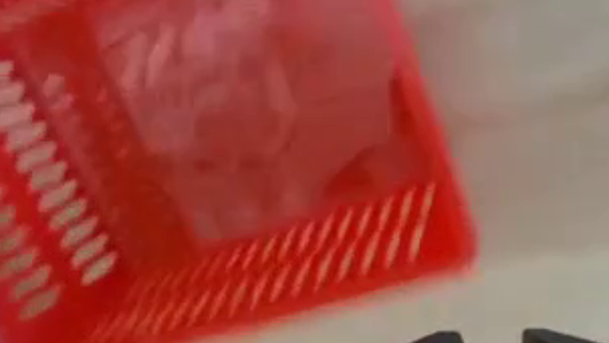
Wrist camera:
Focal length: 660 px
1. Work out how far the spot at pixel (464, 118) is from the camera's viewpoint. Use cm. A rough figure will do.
Its depth is about 20 cm.
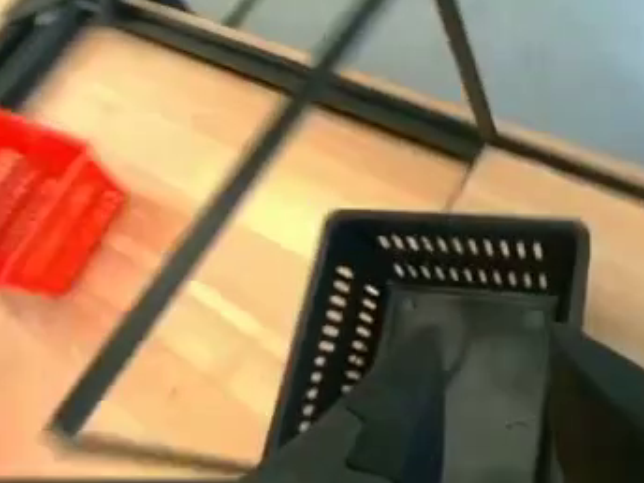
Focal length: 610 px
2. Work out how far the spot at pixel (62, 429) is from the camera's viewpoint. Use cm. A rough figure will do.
Its depth is about 18 cm.
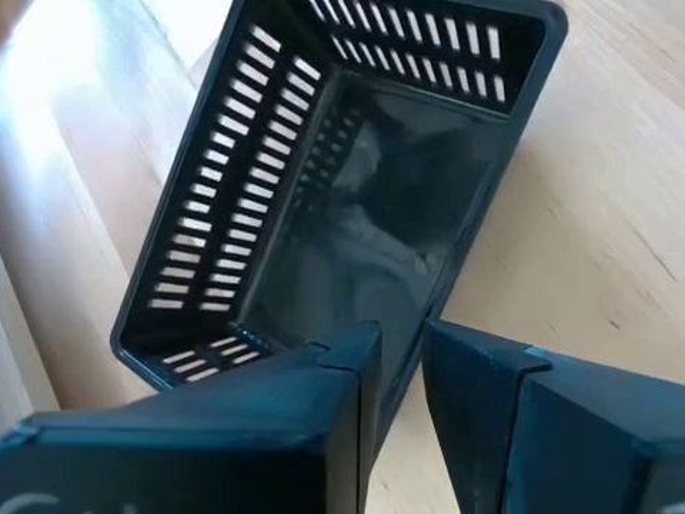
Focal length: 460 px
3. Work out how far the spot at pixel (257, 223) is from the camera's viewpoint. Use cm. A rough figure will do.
Its depth is about 21 cm.
